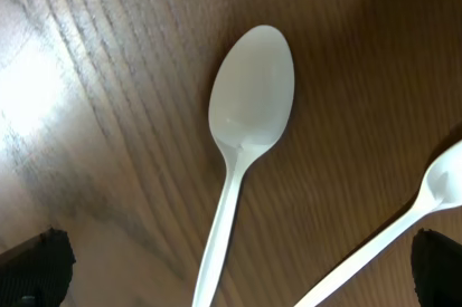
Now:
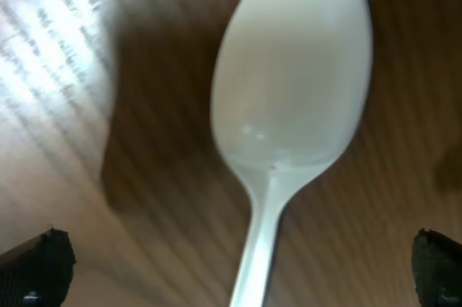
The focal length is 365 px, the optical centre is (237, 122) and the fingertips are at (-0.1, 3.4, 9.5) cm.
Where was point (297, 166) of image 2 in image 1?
[253, 146]
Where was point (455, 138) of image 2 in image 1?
[342, 136]
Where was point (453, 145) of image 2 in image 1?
[341, 140]
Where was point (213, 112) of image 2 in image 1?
[209, 109]
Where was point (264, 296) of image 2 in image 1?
[227, 247]
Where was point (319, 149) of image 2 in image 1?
[266, 135]
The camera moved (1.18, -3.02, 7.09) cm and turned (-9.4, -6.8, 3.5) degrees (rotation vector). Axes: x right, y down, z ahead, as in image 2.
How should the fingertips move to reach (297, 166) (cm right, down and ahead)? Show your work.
Same point in image 1: (253, 146)
Lens distortion: small
Corrected for the turn = (253, 146) rotated by (9.4, 6.8, -3.5) degrees = (297, 83)
Parallax in y = 83 − 166 = -83 px
Pixels from centre = 83 − 122 = -39 px
Depth = (focal length × move down − pixels from centre × move ahead) ÷ parallax = (365 × (-3.02) − (-39) × 7.09) ÷ (-83) = (-1102.3 − (-276.51)) ÷ (-83) = -825.79 ÷ (-83) = 9.9 cm
Right of the camera = (x − centre x) × depth ÷ focal length = (297 − 237) × 9.9 ÷ 365 = 1.6 cm
Down from the camera = (y − centre y) × depth ÷ focal length = (166 − 122) × 9.9 ÷ 365 = 1.2 cm
From the fingertips = (right, down, depth) − fingertips = (1.6, 1.2, 9.9) − (-0.1, 3.4, 9.5) = (1.7, -2.2, 0.4) cm
Between the fingers? maybe
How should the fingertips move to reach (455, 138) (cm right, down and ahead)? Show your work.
Same point in image 1: (342, 136)
Lens distortion: small
Corrected for the turn = (342, 136) rotated by (9.4, 6.8, -3.5) degrees = (391, 67)
Parallax in y = 67 − 138 = -71 px
Pixels from centre = 67 − 122 = -55 px
Depth = (focal length × move down − pixels from centre × move ahead) ÷ parallax = (365 × (-3.02) − (-55) × 7.09) ÷ (-71) = (-1102.3 − (-389.95)) ÷ (-71) = -712.35 ÷ (-71) = 10.0 cm
Right of the camera = (x − centre x) × depth ÷ focal length = (455 − 237) × 10.0 ÷ 365 = 6.0 cm
Down from the camera = (y − centre y) × depth ÷ focal length = (138 − 122) × 10.0 ÷ 365 = 0.4 cm
From the fingertips = (right, down, depth) − fingertips = (6.0, 0.4, 10.0) − (-0.1, 3.4, 9.5) = (6.1, -3.0, 0.5) cm
Between the fingers? no
